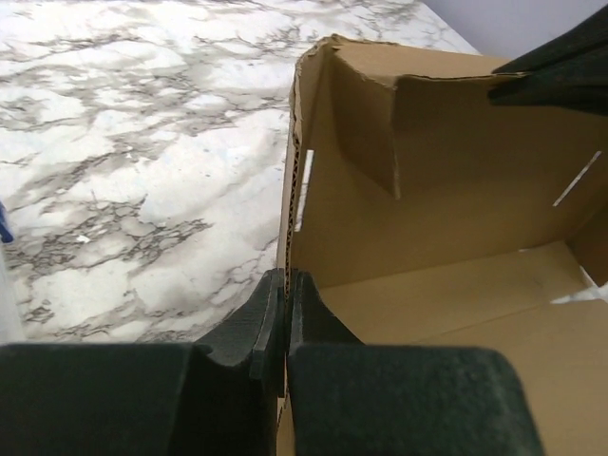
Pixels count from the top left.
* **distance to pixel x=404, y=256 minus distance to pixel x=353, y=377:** 26 cm
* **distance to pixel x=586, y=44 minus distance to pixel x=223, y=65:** -28 cm
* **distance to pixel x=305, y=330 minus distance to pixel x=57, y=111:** -23 cm
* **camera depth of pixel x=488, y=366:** 3 cm
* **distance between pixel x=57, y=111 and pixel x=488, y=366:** 39 cm
